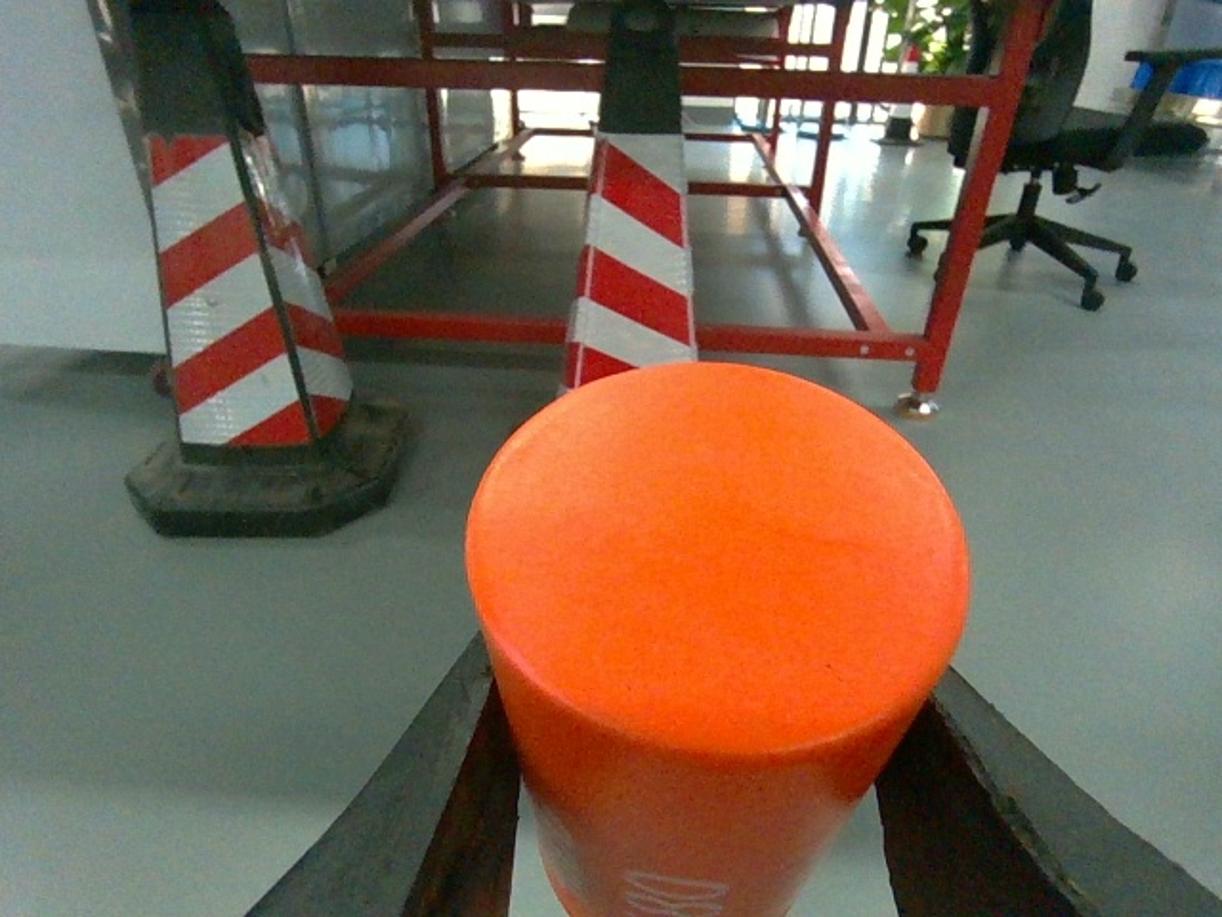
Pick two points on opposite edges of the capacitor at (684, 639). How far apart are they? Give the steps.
Actual size ≈ 3.9 cm
Endpoints: (485, 639), (959, 639)
Apparent size = 959 - 485 = 474 px
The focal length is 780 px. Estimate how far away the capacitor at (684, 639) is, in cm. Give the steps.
Distance from the camera = focal length * actual size / apparent size = 780 * 3.9 / 474 = 6.4 cm
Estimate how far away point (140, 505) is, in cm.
107.1
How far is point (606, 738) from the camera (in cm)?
6.1
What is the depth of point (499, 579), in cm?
6.6
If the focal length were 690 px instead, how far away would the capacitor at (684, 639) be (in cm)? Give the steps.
Distance from the camera = focal length * actual size / apparent size = 690 * 3.9 / 474 = 5.7 cm
